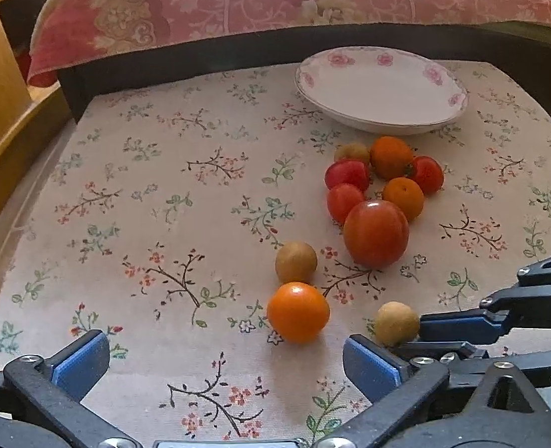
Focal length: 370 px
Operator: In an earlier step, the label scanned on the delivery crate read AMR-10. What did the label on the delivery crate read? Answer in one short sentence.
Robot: The label on the delivery crate read AMR-10.
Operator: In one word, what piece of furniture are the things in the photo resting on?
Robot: Table
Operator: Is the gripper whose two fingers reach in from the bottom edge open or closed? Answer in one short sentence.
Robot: The gripper is open.
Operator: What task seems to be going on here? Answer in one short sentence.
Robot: Small round tomato-like items are being picked up, perhaps to go on the plate.
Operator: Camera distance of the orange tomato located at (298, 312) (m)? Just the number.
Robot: 0.190
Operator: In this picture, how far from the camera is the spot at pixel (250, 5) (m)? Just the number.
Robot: 0.407
